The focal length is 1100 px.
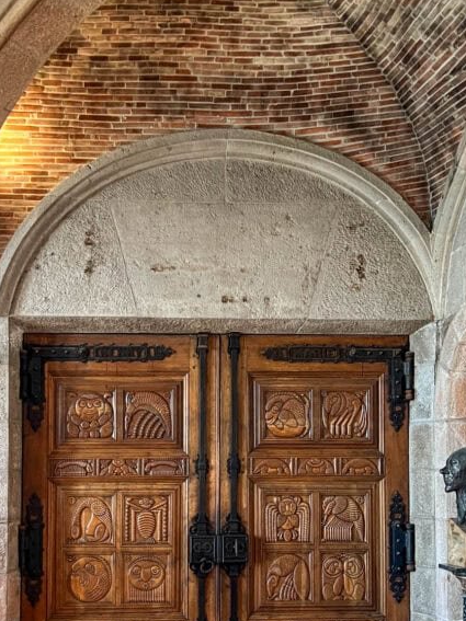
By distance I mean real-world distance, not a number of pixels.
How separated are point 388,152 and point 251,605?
7.25 ft

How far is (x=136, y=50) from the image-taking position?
16.0 feet

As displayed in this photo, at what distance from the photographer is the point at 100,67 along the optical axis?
194 inches

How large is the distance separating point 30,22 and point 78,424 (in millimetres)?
1921

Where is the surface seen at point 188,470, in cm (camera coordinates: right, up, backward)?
(-21, -76, -515)

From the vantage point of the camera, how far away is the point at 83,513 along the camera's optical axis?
5.12 meters

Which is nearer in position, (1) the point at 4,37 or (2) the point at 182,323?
(1) the point at 4,37

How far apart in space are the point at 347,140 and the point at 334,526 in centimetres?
181

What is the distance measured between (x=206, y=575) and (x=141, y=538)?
35 centimetres

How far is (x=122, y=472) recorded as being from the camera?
514 cm

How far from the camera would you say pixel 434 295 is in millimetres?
5027

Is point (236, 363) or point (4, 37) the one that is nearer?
point (4, 37)

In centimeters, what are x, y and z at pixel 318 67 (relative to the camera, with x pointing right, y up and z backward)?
(39, 109, -498)

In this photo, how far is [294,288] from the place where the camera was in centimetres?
504

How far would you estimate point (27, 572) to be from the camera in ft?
16.6

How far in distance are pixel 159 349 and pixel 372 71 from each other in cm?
160

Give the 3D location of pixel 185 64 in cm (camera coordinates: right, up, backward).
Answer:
(-21, 110, -495)

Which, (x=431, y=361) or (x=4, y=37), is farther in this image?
(x=431, y=361)

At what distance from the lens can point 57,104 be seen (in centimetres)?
497

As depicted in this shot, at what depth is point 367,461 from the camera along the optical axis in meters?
5.19

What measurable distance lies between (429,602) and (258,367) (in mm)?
1352
